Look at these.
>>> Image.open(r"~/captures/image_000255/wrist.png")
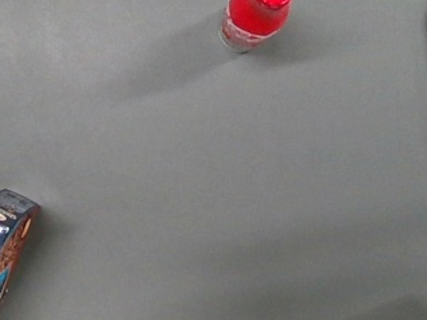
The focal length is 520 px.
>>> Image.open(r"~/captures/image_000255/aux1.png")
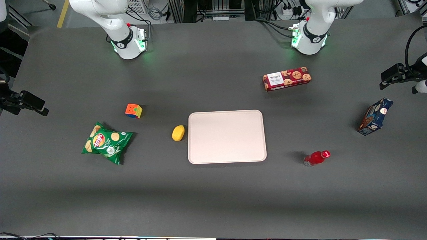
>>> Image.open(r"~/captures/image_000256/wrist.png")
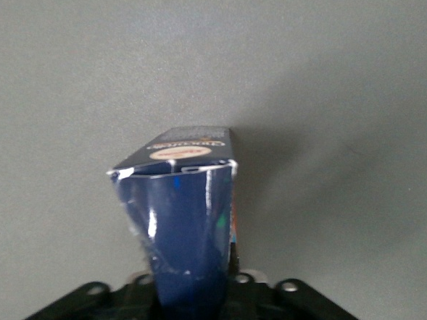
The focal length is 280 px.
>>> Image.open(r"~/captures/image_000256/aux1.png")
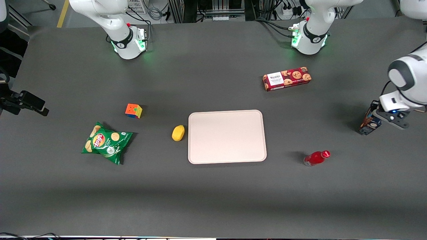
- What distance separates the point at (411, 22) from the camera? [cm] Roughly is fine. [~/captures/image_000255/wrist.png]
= 57
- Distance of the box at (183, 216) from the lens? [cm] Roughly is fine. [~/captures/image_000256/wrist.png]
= 8
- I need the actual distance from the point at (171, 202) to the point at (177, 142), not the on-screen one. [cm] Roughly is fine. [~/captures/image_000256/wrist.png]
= 4
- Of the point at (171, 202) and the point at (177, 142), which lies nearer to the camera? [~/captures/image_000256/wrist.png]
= point at (171, 202)
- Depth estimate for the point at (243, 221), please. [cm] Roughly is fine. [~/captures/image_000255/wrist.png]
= 57
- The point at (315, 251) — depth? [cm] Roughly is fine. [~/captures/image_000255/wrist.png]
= 58
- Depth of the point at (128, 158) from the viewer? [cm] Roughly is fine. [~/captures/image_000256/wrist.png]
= 10
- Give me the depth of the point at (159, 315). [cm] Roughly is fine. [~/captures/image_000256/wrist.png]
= 10
